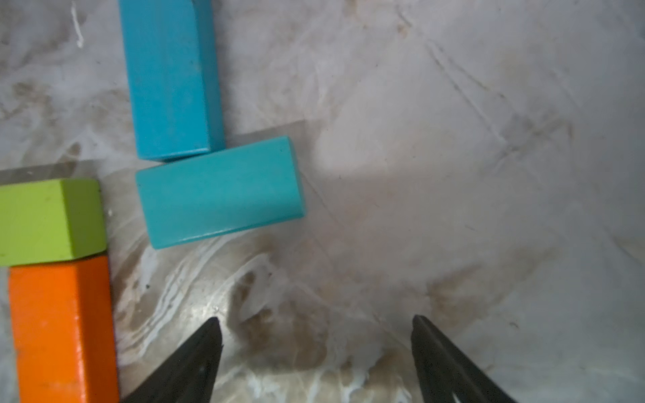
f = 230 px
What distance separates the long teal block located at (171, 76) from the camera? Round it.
0.08 meters
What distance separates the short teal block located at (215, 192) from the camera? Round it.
0.08 meters
